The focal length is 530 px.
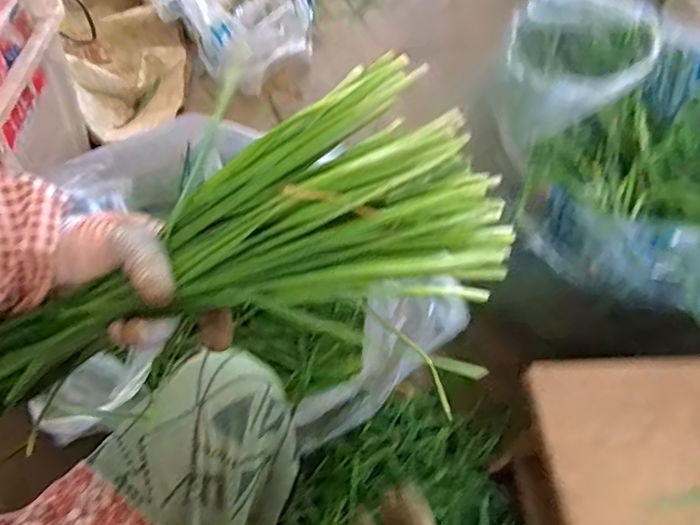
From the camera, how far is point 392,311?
800 mm

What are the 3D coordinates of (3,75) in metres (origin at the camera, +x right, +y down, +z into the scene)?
(-0.508, -0.271, 0.748)

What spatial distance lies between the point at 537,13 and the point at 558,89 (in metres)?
0.20

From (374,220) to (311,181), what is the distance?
4.2 cm

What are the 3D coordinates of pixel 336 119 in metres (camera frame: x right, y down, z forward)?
(-0.010, -0.084, 0.323)

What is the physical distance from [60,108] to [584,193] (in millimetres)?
891

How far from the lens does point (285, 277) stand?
0.30 metres

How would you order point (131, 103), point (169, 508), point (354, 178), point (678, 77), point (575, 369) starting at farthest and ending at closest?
point (131, 103), point (678, 77), point (575, 369), point (169, 508), point (354, 178)

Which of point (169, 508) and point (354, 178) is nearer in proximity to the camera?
point (354, 178)

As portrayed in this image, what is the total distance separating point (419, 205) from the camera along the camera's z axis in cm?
30.6

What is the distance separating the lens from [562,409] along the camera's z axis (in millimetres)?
568

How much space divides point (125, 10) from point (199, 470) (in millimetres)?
1336

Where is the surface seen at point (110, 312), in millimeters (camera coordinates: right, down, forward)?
(-148, 31, 313)

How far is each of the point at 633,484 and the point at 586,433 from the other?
0.06 m

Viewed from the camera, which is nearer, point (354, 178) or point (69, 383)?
point (354, 178)

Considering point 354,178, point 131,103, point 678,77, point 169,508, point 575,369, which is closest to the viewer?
point 354,178

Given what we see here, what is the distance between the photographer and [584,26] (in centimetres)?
82.0

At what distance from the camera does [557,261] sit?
805 millimetres

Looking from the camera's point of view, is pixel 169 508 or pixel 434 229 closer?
pixel 434 229

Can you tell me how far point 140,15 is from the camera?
4.466ft

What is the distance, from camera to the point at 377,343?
771mm

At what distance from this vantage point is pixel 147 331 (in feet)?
1.02

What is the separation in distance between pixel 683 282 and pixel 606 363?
0.20 metres
